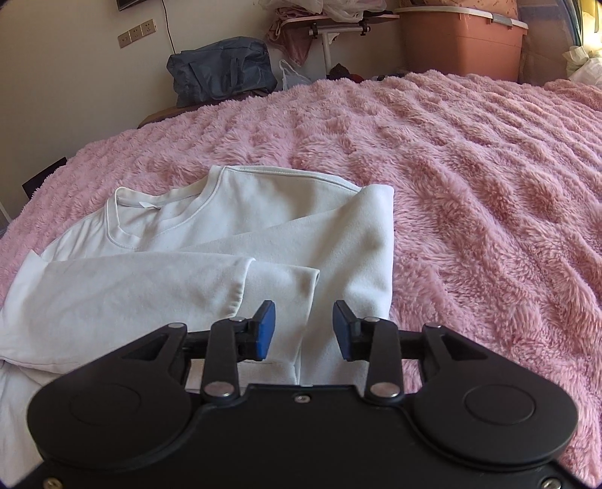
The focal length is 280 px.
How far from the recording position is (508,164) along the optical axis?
0.842ft

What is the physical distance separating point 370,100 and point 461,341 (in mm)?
526

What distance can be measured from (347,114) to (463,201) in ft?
0.912

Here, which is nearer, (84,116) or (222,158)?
(222,158)

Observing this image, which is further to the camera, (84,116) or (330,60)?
(84,116)

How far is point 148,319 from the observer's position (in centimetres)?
19.5

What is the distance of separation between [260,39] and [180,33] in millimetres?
463

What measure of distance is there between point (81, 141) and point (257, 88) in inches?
52.60

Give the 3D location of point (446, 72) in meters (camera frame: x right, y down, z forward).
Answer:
(0.585, -0.698, 0.881)

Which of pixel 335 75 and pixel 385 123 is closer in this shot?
pixel 385 123

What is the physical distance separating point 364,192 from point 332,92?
0.431 meters

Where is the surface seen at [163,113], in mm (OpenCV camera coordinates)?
(-763, -710, 1277)

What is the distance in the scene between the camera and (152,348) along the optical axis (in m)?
0.075

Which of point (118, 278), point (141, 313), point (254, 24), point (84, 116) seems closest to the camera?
point (141, 313)

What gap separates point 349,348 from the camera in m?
0.096

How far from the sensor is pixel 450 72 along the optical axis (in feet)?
2.822

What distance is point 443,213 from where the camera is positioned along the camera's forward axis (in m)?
0.233

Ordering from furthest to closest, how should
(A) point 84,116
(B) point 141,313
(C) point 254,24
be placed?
(A) point 84,116 → (C) point 254,24 → (B) point 141,313

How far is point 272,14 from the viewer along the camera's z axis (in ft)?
3.321

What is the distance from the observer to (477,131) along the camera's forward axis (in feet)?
1.070

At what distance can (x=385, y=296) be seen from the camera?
0.572 ft

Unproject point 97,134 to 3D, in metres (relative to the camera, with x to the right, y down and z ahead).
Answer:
(-1.374, -0.729, 1.388)

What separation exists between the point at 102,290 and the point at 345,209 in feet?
0.783
